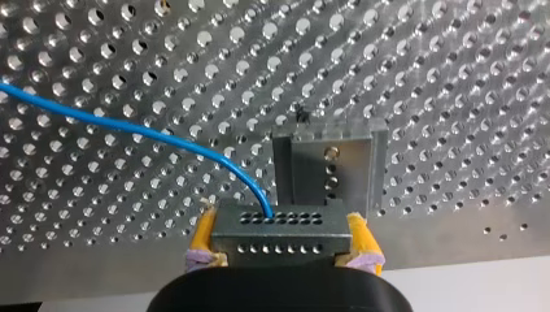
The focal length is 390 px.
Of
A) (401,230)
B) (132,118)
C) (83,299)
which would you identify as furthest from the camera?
(83,299)

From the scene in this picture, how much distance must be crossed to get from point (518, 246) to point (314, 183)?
10.66 inches

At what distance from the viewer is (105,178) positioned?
0.294 metres

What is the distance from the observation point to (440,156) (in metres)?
0.286

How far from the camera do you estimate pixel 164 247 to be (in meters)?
0.333

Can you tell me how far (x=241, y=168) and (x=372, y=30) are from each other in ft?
0.427

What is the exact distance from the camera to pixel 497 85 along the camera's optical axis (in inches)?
10.13

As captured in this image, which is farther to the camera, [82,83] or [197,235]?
[82,83]

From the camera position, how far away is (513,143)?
0.282 metres

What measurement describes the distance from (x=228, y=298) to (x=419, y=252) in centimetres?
30.0

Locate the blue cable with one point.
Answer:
(129, 126)

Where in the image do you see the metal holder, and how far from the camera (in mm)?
[330,170], 155 mm

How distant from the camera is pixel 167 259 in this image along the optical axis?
34.1cm

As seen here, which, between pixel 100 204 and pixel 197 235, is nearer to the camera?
pixel 197 235

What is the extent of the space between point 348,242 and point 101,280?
309mm

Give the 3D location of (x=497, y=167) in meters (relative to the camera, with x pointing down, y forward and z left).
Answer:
(0.000, 0.292, -0.165)

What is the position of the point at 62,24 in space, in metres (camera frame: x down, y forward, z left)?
(-0.085, 0.233, 0.127)

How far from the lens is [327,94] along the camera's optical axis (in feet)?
0.850

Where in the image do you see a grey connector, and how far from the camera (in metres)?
(279, 243), 0.114 metres

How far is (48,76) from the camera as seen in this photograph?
25.0cm
